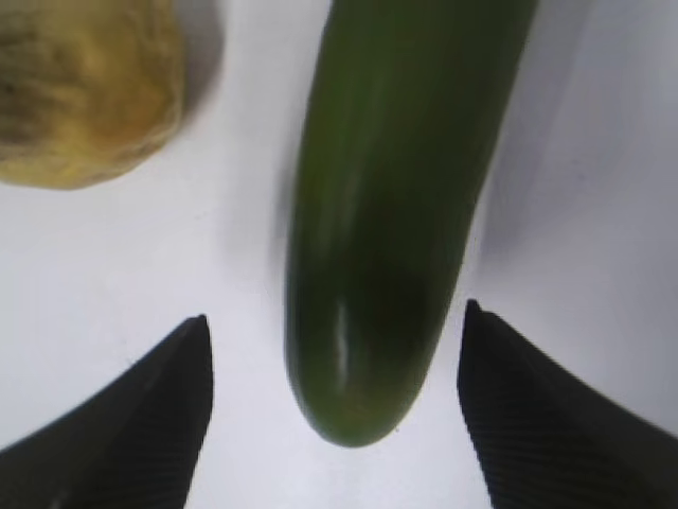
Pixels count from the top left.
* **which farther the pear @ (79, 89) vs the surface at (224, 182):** The surface at (224, 182).
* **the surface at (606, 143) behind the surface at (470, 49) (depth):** 3 cm.
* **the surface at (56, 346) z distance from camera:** 18 cm.
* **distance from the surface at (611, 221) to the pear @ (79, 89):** 13 cm.
